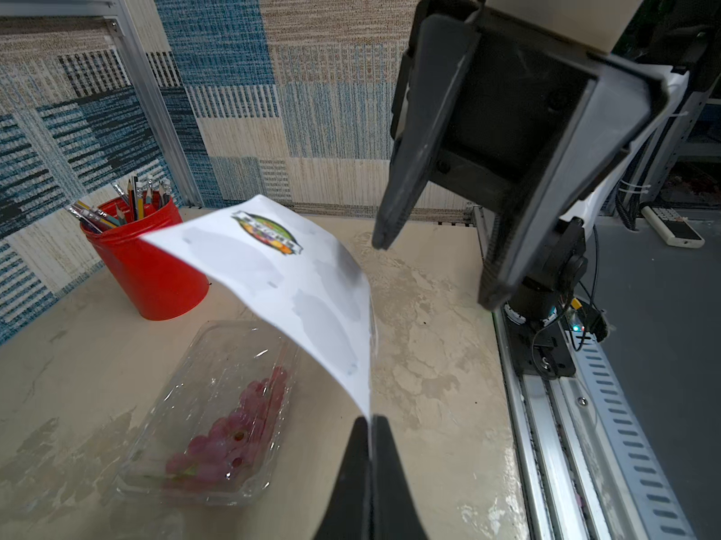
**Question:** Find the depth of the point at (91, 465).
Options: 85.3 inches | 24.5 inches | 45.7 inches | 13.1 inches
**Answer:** 13.1 inches

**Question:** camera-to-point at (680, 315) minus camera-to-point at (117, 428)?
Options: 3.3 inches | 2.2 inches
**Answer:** 2.2 inches

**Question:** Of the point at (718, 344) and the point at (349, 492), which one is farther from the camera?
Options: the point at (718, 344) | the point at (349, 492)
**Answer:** the point at (718, 344)

